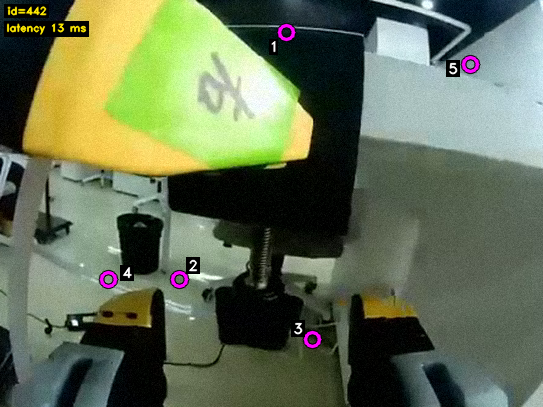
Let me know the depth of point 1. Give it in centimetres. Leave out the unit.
5.6
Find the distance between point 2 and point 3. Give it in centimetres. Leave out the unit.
74.6
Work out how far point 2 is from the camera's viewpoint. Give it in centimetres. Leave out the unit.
127.8
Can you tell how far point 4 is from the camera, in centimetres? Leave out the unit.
108.7
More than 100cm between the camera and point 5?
yes
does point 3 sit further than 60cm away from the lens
yes
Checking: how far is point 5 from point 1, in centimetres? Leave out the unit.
394.5
